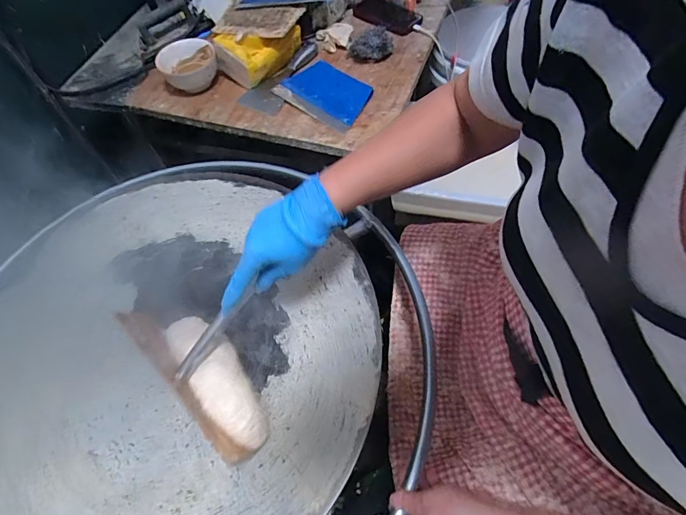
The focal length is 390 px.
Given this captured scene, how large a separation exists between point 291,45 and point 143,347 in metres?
0.646

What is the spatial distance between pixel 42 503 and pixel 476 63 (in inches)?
24.97

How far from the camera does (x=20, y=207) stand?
917 millimetres

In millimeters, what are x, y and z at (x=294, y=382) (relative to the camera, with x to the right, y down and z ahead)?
(-59, 151, 466)

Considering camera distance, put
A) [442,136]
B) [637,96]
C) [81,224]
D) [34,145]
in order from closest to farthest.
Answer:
[637,96]
[442,136]
[81,224]
[34,145]

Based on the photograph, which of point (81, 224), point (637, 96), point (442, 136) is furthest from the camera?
point (81, 224)

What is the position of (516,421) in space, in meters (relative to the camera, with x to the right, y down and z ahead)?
(0.203, 0.192, 0.452)

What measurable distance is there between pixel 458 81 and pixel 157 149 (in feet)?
2.875

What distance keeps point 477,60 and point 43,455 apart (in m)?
0.626

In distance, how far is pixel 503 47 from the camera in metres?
0.330

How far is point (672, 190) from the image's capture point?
0.194 metres

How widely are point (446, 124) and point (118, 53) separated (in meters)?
0.954

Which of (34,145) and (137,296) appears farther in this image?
(34,145)

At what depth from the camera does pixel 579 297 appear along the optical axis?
0.264 metres

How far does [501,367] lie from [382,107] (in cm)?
52.0

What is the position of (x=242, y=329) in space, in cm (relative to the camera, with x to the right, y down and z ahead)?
(-13.1, 9.3, 50.4)

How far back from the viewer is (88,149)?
100.1 cm

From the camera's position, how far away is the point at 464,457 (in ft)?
1.594

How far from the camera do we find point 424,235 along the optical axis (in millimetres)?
647

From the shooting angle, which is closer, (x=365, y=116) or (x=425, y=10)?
(x=365, y=116)

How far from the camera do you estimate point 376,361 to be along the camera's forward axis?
0.469 m

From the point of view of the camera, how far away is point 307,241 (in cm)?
39.1

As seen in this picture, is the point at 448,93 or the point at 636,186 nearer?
the point at 636,186
